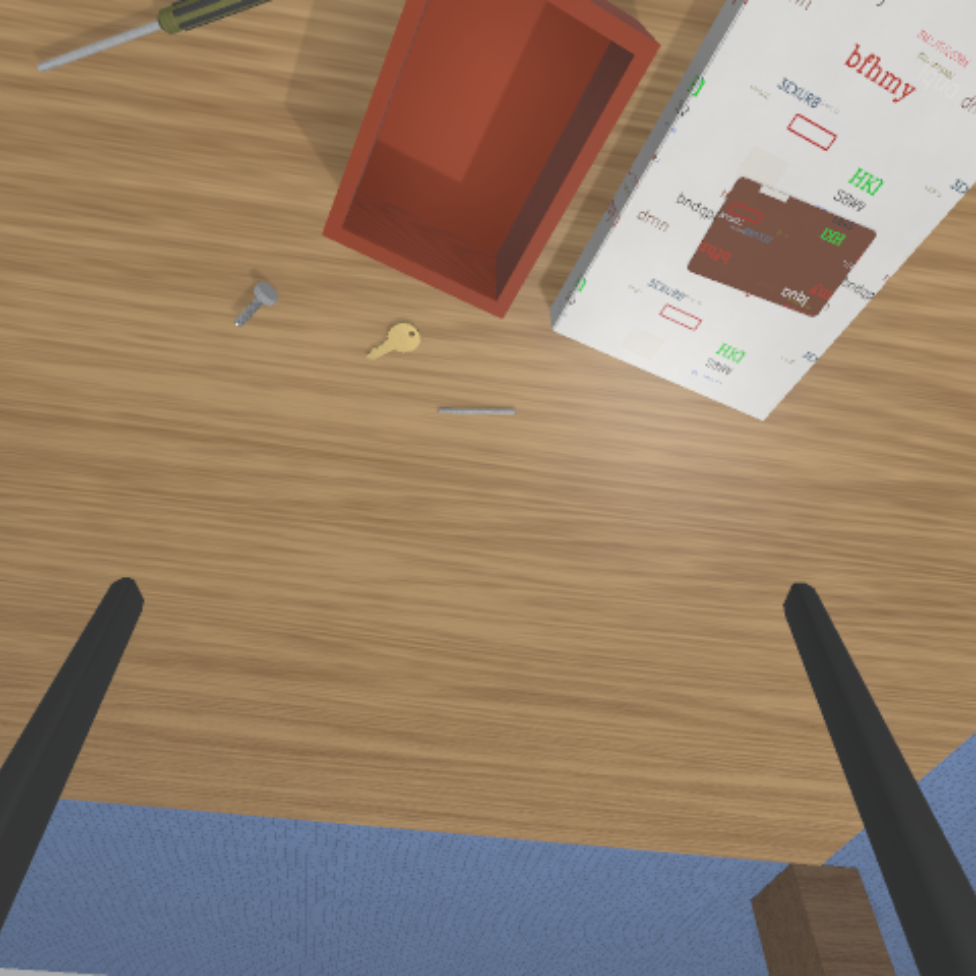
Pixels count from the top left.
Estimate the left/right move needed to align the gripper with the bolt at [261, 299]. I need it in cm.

Probably 13.1 cm left.

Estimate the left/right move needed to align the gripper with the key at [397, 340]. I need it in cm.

Probably 5.2 cm left.

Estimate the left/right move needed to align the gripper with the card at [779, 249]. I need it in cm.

Probably 16.5 cm right.

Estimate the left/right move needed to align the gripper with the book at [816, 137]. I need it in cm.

Probably 16.7 cm right.

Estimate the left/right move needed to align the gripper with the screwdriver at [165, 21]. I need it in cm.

Probably 15.0 cm left.

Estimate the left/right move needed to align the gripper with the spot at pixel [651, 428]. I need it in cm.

Probably 12.2 cm right.

